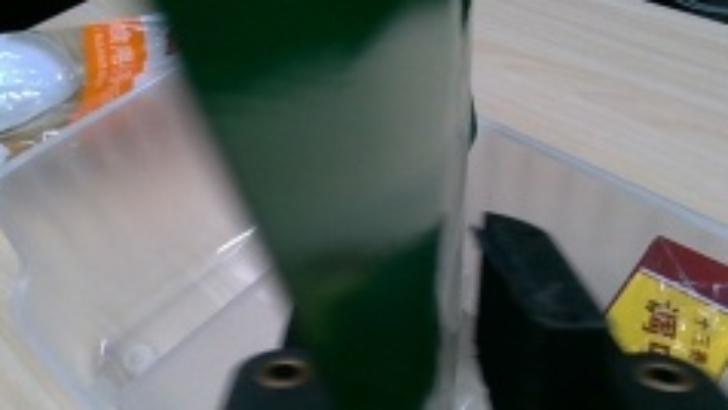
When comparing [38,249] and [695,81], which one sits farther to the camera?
[695,81]

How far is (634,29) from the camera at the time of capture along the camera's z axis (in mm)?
411

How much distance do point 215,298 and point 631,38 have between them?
29.1 cm

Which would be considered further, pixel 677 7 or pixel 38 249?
pixel 677 7

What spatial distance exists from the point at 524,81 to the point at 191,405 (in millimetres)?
254

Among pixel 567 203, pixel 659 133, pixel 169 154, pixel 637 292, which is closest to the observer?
pixel 637 292

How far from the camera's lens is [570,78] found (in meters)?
0.383

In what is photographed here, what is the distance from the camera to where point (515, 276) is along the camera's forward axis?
0.266 feet

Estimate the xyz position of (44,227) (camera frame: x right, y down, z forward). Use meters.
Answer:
(-0.117, 0.008, 0.244)

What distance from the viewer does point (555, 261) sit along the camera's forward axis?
0.276 ft

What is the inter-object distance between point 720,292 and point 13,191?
0.716 feet

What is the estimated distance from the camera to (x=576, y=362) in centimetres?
7.1

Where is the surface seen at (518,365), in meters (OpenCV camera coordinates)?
(0.018, 0.018, 0.076)

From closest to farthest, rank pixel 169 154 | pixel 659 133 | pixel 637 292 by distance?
pixel 637 292 → pixel 169 154 → pixel 659 133

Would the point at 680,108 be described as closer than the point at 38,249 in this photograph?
No

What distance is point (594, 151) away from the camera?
13.29 inches

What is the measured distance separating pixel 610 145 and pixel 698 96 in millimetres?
66

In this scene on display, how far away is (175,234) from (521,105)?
19.9cm

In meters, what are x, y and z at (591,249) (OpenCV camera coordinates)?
(0.072, 0.014, 0.209)

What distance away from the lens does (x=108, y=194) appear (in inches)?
10.21

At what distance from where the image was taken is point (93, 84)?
39.8 centimetres

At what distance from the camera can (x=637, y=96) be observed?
1.197ft

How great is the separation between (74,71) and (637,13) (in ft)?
1.158
